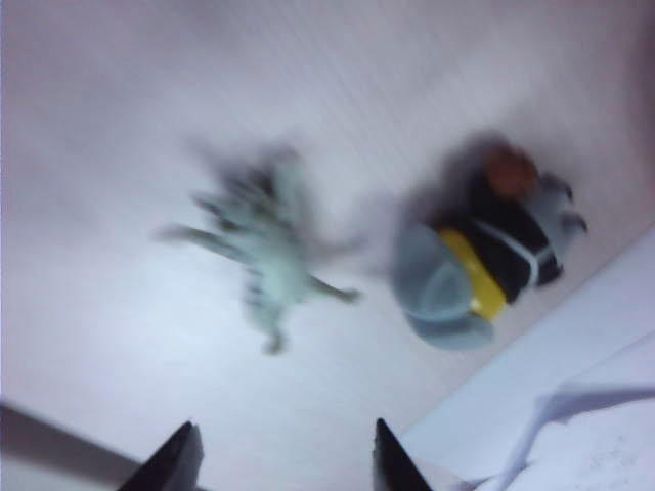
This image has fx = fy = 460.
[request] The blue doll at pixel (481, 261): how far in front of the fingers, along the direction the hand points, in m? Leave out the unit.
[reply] 0.049
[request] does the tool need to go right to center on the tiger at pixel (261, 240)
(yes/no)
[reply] no
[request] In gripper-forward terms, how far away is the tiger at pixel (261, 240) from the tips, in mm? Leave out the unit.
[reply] 48
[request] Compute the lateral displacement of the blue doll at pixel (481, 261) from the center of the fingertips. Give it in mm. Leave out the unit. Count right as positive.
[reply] +50
